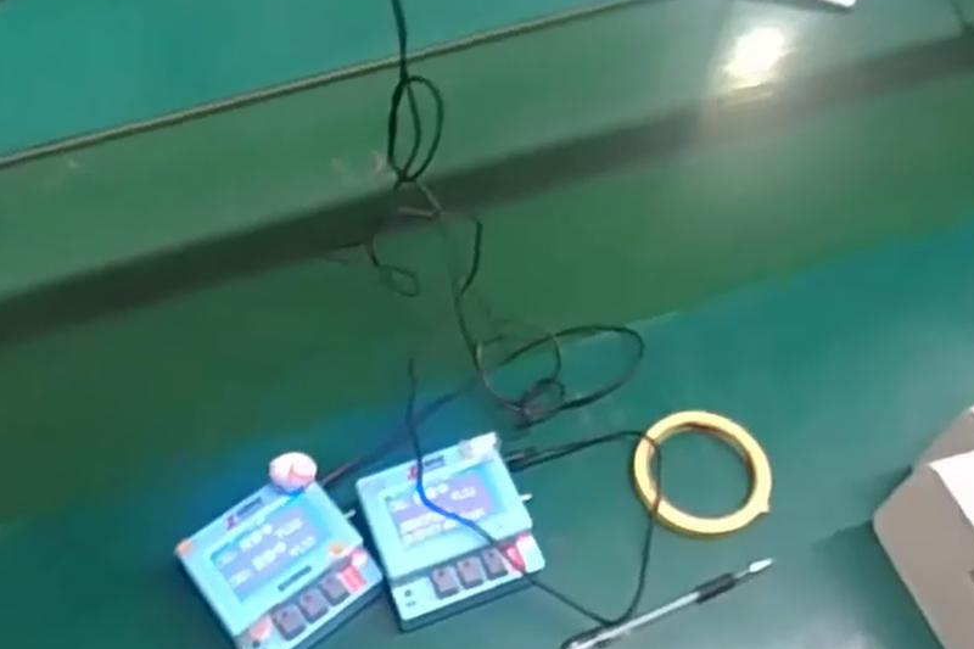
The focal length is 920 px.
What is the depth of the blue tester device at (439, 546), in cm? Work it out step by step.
Endpoints: (377, 553), (526, 498)
True size: about 10.8 cm
Size in the image = sqrt((526 - 377)^2 + (553 - 498)^2) = 159 px
Depth = focal length * true size / size in the image = 920 * 10.8 / 159 = 62.5 cm
